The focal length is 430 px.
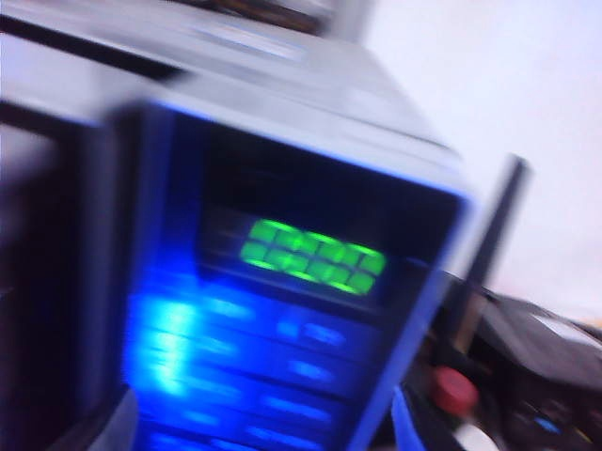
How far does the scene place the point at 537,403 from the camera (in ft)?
0.977

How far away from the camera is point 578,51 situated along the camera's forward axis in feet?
1.526

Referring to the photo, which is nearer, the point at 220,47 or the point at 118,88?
the point at 118,88

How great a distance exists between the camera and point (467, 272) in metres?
0.318

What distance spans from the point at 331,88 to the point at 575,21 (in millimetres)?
438

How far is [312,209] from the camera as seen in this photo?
0.099 meters

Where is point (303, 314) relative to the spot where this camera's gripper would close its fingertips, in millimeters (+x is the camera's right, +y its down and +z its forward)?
(8, -13, 17)

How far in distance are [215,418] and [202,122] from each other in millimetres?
91

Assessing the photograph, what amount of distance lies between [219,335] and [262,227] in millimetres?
36

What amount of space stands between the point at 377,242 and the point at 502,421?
259 mm

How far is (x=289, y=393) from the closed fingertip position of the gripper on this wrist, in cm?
3.2

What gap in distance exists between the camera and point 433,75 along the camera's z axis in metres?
0.486

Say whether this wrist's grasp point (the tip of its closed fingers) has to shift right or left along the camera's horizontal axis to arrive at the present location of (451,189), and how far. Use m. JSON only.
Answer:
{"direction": "right", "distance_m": 0.041}

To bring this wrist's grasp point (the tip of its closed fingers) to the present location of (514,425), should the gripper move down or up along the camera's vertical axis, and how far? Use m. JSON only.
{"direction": "down", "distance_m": 0.098}

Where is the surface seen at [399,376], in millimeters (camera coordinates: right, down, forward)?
(26, 43, 122)

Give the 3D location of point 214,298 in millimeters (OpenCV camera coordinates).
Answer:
(-24, 19, 112)

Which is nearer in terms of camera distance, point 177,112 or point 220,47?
point 177,112

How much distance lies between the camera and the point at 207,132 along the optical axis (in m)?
0.093

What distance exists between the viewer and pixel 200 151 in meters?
0.095

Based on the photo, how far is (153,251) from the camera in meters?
0.107

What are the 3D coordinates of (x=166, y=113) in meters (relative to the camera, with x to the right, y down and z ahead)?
(-0.030, -0.024, 0.092)

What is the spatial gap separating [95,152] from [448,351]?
297 millimetres

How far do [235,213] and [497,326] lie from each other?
328mm

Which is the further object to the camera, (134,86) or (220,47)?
(220,47)

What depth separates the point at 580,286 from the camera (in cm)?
59.8
